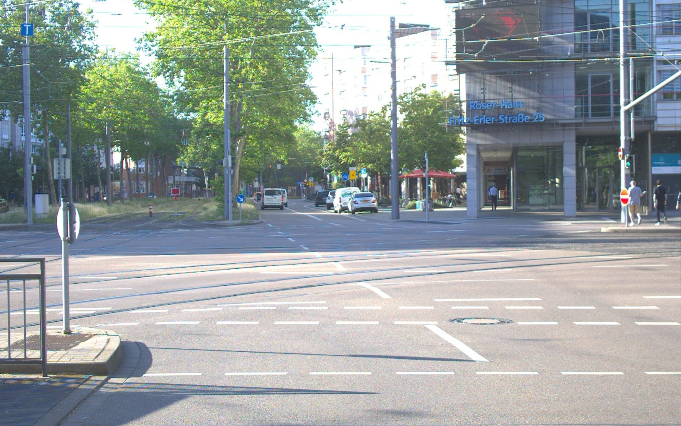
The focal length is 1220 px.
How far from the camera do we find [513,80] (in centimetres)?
6396

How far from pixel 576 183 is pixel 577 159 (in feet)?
3.91

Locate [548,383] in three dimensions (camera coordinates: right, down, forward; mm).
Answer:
(1711, 1410, 9881)

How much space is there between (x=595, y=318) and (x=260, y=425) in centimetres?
773

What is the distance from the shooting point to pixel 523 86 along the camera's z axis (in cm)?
6305

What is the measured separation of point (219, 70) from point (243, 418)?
60.2m

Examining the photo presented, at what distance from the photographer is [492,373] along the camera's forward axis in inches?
411

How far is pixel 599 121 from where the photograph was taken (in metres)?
61.7

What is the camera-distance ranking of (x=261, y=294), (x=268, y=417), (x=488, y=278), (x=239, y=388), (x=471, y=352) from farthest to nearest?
(x=488, y=278) → (x=261, y=294) → (x=471, y=352) → (x=239, y=388) → (x=268, y=417)

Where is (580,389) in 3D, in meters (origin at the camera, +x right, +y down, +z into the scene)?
(1.90, 1.41, 9.52)

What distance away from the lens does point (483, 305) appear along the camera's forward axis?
1647cm

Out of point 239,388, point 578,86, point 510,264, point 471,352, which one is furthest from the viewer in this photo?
point 578,86

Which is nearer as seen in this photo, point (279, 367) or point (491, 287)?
point (279, 367)

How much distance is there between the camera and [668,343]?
493 inches

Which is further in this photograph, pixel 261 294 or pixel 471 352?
pixel 261 294

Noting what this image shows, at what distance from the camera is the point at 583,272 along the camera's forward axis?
22068 millimetres

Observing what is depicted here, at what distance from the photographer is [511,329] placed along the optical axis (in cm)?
1360

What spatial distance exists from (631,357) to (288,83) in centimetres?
6566

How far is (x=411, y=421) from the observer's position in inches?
322

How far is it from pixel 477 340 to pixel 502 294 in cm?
540

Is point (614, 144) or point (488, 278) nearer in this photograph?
point (488, 278)

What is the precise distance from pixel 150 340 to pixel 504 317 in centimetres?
473

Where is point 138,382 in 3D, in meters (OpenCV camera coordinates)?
(-1.64, 1.42, 9.98)
